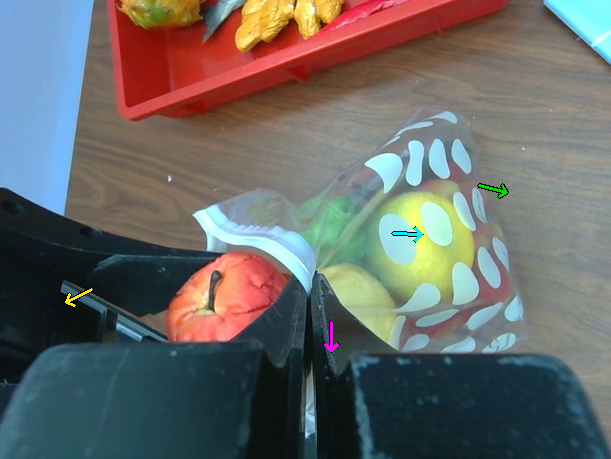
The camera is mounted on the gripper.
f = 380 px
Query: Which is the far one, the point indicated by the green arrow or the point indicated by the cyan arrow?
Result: Between the point indicated by the cyan arrow and the point indicated by the green arrow, the one that lies farther from the camera is the point indicated by the green arrow.
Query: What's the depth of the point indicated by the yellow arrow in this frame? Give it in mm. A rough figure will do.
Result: Along the camera's viewing axis, the point indicated by the yellow arrow is 198 mm out.
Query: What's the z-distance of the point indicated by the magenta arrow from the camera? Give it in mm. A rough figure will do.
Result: Measured from the camera, the point indicated by the magenta arrow is 76 mm away.
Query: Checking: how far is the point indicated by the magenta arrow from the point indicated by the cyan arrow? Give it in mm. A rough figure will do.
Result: As the crow flies, the point indicated by the magenta arrow to the point indicated by the cyan arrow is 144 mm.
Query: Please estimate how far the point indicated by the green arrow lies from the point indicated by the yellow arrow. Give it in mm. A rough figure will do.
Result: As the crow flies, the point indicated by the green arrow to the point indicated by the yellow arrow is 347 mm.
